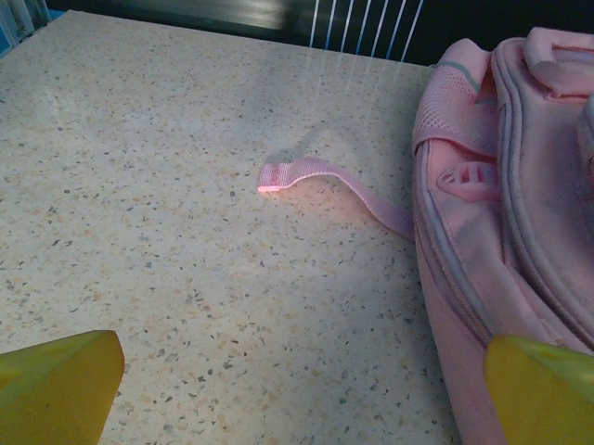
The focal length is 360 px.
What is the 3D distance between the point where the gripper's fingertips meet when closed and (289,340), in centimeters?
8.4

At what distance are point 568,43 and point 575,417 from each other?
1.158ft

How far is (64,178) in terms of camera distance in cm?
22.5

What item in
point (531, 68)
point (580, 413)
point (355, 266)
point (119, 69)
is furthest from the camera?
point (119, 69)

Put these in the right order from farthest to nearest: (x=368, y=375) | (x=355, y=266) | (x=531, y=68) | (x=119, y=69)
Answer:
(x=119, y=69) → (x=531, y=68) → (x=355, y=266) → (x=368, y=375)

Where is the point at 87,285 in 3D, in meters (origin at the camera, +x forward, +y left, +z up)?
(0.179, 0.105, -0.032)

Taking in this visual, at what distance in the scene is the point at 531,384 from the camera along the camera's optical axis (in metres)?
0.08

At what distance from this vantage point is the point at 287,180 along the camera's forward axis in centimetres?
24.3

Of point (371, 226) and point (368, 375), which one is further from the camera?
point (371, 226)

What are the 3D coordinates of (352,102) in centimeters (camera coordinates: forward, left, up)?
(33.1, -5.1, 11.0)

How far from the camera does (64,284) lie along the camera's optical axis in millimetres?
178

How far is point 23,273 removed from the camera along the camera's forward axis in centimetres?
17.9

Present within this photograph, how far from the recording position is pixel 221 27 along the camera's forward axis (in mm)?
411

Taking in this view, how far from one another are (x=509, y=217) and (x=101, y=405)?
169 millimetres

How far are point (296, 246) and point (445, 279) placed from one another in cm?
8.4

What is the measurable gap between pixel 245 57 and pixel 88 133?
0.588ft

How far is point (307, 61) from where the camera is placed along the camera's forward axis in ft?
1.24

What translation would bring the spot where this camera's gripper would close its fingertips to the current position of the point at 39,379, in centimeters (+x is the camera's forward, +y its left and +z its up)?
(-2.6, 5.0, 0.5)

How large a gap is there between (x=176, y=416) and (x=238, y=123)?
211 millimetres

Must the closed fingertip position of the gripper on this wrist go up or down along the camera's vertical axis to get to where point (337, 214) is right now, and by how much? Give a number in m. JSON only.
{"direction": "up", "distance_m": 0.039}

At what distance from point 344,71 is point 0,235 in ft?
1.05

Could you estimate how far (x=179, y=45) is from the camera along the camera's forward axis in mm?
365

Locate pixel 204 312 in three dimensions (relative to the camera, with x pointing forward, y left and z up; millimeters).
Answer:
(177, 45, -45)

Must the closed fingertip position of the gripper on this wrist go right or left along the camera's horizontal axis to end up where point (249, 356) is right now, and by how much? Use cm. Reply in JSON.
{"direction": "left", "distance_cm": 2.3}

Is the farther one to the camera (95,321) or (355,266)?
(355,266)

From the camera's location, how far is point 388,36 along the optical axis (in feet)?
1.35

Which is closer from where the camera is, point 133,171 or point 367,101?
point 133,171
